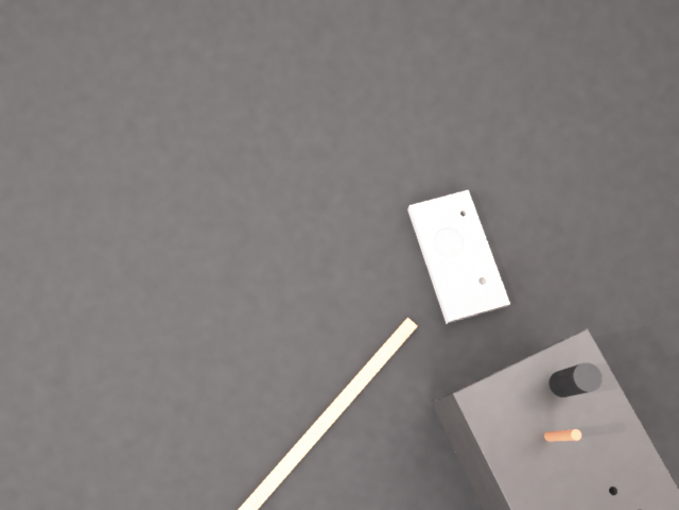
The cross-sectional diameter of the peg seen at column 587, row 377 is 14 mm.
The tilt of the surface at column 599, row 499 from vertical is 90 degrees.
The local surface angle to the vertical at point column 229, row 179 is 90 degrees.
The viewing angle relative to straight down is 17 degrees.
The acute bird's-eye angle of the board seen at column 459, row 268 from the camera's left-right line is 74 degrees.
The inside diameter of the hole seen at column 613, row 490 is 5 mm.
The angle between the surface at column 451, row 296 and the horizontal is 0 degrees.
